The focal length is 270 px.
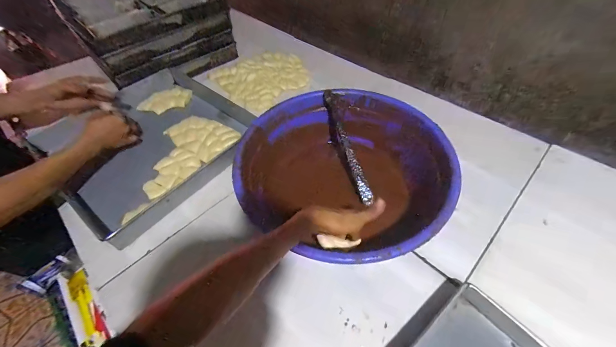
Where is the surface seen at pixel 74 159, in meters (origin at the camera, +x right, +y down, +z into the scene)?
(-0.515, -0.031, 0.586)

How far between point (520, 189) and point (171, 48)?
1.110m

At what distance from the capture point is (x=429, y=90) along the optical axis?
119.2 centimetres

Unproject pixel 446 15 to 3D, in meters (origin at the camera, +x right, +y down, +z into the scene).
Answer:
(0.536, -0.610, 1.030)

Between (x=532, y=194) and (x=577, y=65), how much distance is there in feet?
1.897

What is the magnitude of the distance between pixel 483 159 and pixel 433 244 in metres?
0.288

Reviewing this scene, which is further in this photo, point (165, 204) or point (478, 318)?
point (165, 204)

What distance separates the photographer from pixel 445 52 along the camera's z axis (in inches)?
43.37

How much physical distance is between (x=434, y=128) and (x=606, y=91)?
0.725 m

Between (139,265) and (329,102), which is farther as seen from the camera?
(329,102)

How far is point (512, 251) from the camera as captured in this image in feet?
1.880

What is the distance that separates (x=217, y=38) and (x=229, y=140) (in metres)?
0.501

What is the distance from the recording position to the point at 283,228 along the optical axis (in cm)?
51.8

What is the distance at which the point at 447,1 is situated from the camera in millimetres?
1002

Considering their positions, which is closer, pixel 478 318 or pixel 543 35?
pixel 478 318

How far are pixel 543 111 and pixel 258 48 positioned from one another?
3.507 feet

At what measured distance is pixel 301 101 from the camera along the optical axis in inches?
25.21

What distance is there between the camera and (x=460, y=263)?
20.61 inches

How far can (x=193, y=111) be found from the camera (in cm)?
86.9

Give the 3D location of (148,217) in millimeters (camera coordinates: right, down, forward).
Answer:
(-347, 95, 579)

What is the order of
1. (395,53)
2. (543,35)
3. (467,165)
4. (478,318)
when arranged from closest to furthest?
1. (478,318)
2. (467,165)
3. (543,35)
4. (395,53)

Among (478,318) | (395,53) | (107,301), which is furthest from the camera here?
(395,53)

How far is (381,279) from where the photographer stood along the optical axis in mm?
527
